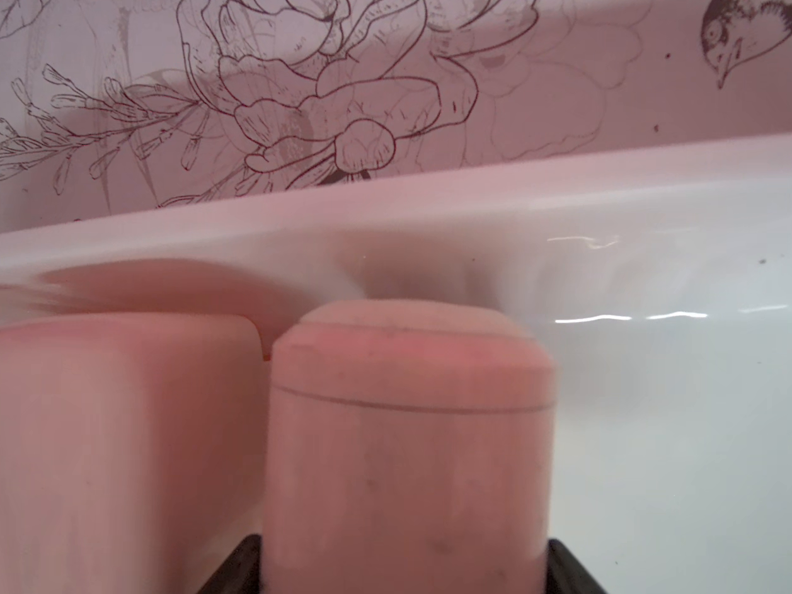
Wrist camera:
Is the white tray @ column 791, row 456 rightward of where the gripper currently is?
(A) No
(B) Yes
(B) Yes

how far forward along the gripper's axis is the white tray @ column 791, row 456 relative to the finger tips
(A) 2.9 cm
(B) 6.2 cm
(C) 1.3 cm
(A) 2.9 cm

